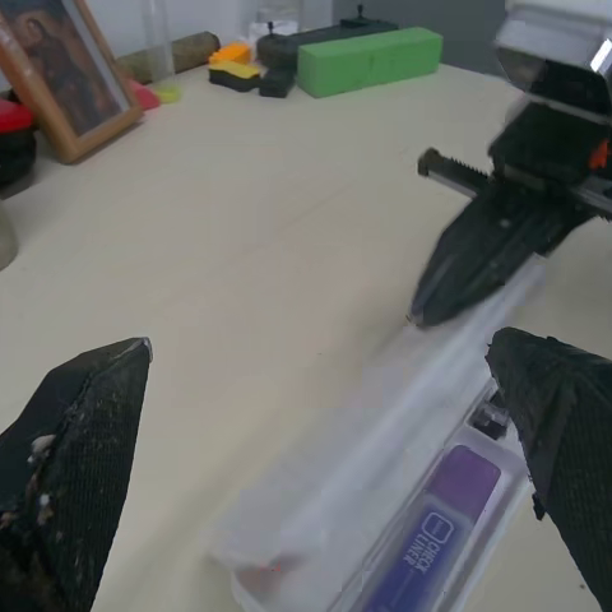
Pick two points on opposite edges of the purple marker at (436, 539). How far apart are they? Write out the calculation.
True size ≈ 2.3 cm
Endpoints: (412, 527), (460, 551)
Size in pixels = √((460 − 412)² + (551 − 527)²) = 54 px
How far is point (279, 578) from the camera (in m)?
0.224
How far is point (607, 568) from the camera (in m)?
0.068
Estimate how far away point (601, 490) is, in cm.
6.9
